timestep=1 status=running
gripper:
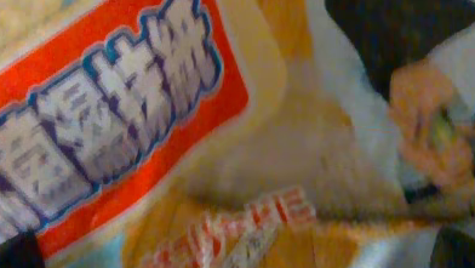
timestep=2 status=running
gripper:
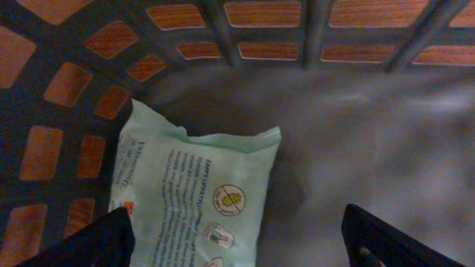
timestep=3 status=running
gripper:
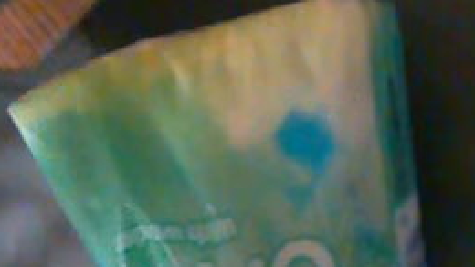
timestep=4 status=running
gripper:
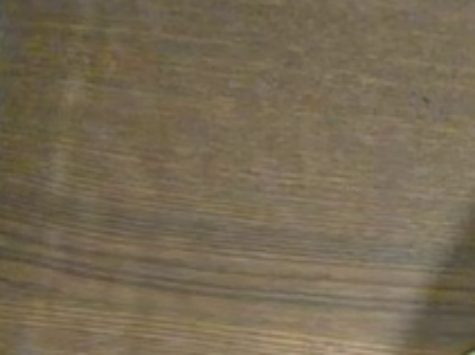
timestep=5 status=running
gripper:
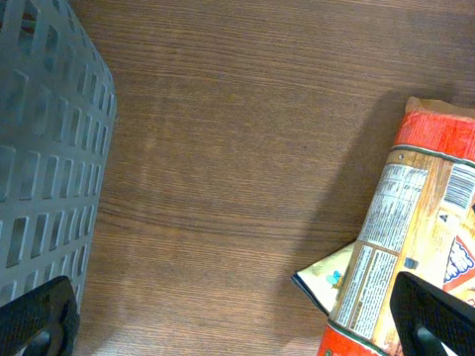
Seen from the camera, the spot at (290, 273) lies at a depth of 0.339 meters.
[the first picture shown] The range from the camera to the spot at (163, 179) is 0.090 meters.
